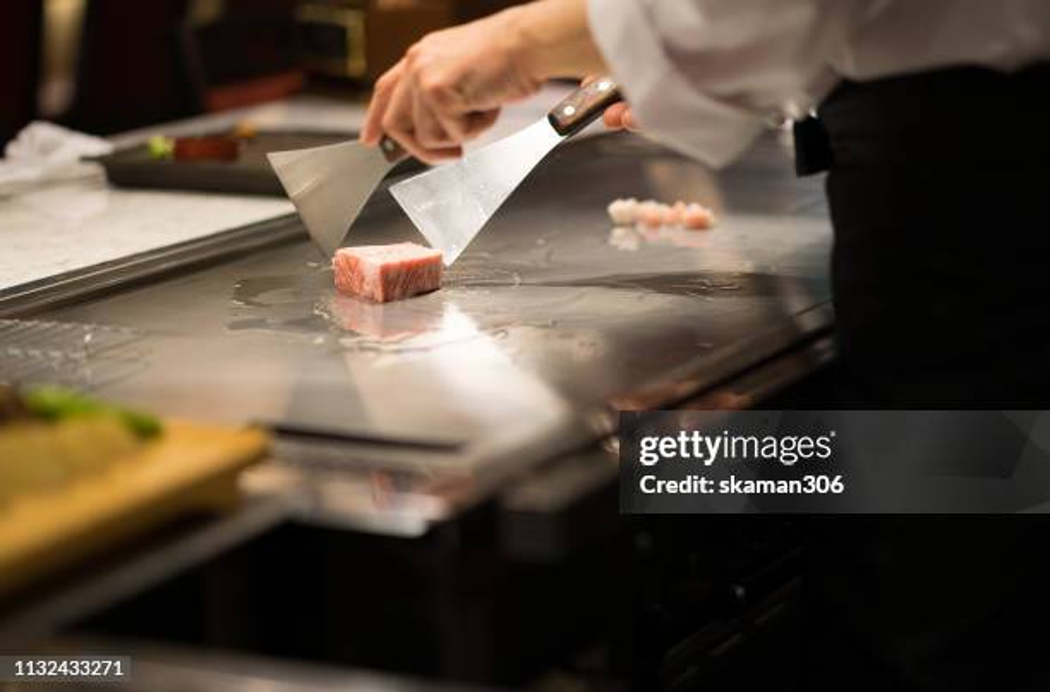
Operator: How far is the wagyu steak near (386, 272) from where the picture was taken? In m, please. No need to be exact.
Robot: 1.9
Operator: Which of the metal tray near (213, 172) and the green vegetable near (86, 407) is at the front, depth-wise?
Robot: green vegetable
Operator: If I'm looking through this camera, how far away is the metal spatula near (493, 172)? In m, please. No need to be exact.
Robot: 2.1
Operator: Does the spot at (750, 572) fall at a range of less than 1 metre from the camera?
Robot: No.
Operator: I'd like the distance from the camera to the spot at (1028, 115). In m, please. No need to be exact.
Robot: 1.7
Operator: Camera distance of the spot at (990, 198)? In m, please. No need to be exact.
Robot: 1.7
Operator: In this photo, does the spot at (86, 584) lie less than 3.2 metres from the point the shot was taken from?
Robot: Yes.
